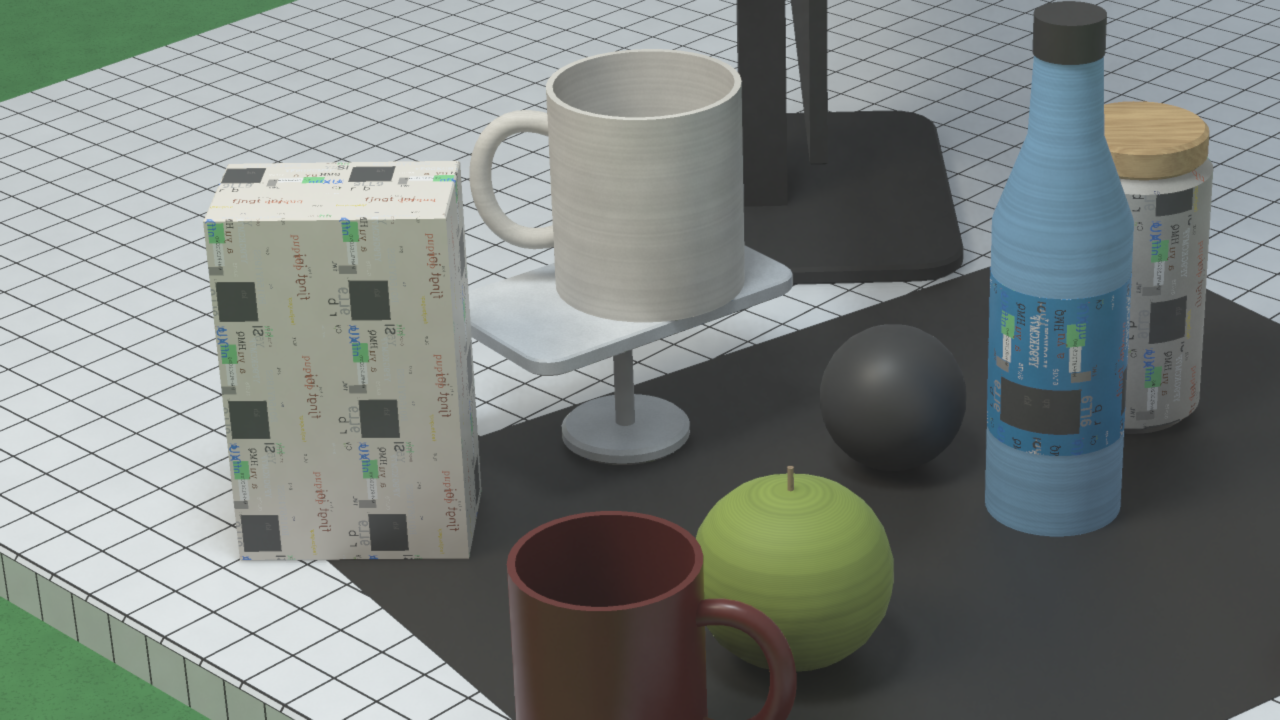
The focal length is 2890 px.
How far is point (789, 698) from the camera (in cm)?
107.7
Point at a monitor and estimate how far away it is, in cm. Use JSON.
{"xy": [864, 181], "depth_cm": 160.1}
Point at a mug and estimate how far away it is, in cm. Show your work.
Location: (634, 183)
Edge pixels: (604, 53), (608, 318)
Size in pixels = √((608 − 604)² + (318 − 53)²) = 265 px
Actual size ≈ 12.5 cm
Depth = focal length × actual size ÷ size in pixels = 2890 × 12.5 ÷ 265 = 136.3 cm
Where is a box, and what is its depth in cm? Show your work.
Location: (346, 359)
Edge pixels: (329, 163), (355, 559)
Size in pixels = √((355 − 329)² + (559 − 163)²) = 397 px
Actual size ≈ 17.3 cm
Depth = focal length × actual size ÷ size in pixels = 2890 × 17.3 ÷ 397 = 125.9 cm
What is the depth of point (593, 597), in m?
1.124
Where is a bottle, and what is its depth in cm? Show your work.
Location: (1060, 297)
Edge pixels: (991, 265), (1131, 271)
Size in pixels = √((1131 − 991)² + (271 − 265)²) = 140 px
Actual size ≈ 5.9 cm
Depth = focal length × actual size ÷ size in pixels = 2890 × 5.9 ÷ 140 = 121.8 cm
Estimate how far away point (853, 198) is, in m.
1.580
